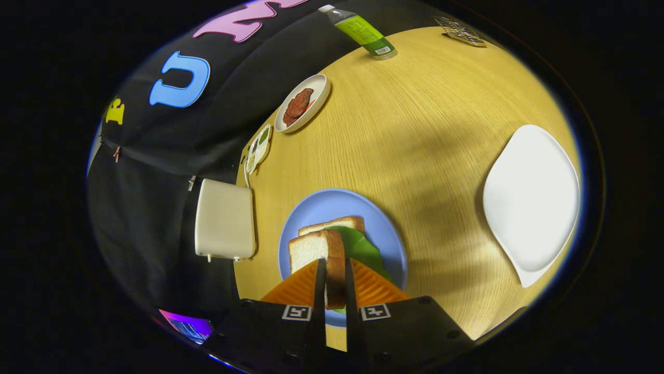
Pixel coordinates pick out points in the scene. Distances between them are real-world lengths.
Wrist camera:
[INFO] range point (445, 127) to point (250, 162): 0.566 meters
[INFO] depth to point (250, 162): 0.526 meters
[INFO] z offset point (376, 226) from point (318, 315): 0.108 meters
[INFO] point (217, 104) depth from viewpoint: 0.466 meters
[INFO] point (294, 109) observed depth: 0.352 meters
[INFO] point (445, 127) depth: 0.149 meters
